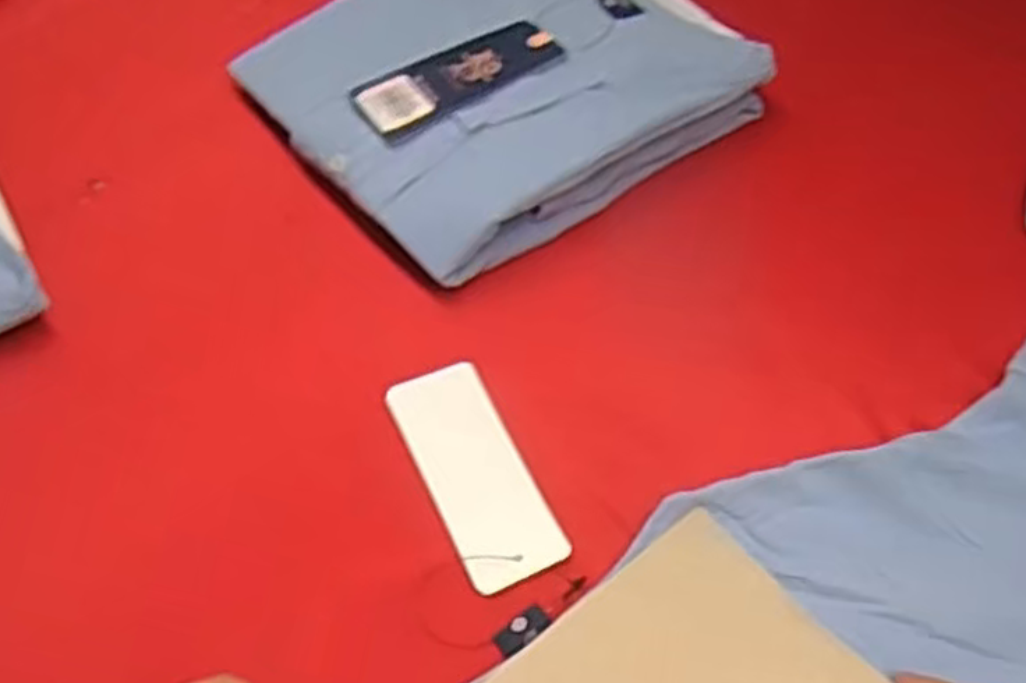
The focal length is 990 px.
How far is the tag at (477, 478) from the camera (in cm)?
47.9
